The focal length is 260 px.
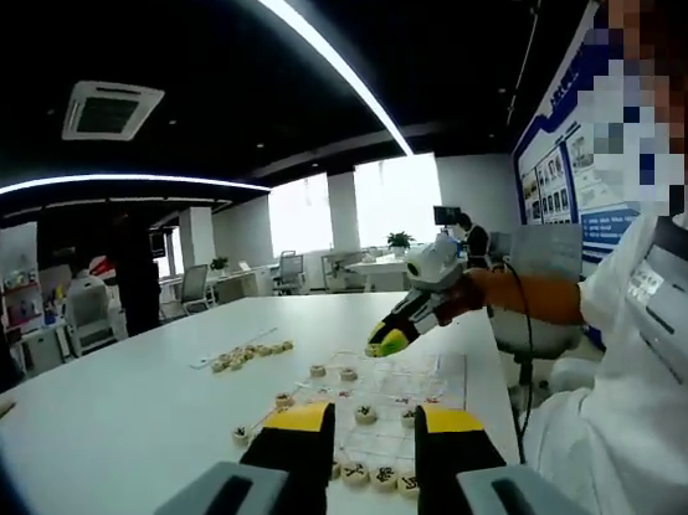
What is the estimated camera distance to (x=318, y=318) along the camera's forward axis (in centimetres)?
78.5

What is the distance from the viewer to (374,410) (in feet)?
0.911

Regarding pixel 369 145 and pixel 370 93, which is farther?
pixel 369 145

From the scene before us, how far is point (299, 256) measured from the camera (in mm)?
4600

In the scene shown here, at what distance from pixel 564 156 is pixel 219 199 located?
677.0 centimetres

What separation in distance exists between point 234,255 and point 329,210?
290.8 centimetres

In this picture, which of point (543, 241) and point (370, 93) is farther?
point (370, 93)

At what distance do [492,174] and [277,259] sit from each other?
193.16 inches

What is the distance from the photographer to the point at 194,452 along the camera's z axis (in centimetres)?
21.2

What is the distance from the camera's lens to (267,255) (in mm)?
6110

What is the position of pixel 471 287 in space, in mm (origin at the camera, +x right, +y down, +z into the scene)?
(195, 43, 371)

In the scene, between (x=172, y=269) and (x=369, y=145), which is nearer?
(x=369, y=145)

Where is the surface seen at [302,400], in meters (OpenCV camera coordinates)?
(-0.063, 0.201, 0.335)

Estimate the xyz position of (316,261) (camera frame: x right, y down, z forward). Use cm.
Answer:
(-56.6, 7.3, 535.4)

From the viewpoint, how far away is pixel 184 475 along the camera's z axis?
0.169m

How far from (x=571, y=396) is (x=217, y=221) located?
7683mm

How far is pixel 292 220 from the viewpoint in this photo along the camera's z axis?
5.918 metres

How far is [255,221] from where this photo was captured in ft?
20.447

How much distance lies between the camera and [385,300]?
90.7 centimetres

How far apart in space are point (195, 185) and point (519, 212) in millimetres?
6509

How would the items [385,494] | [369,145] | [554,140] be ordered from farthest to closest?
[369,145], [554,140], [385,494]

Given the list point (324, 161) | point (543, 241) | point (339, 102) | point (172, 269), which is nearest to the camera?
point (543, 241)

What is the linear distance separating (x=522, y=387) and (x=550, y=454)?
123.9cm
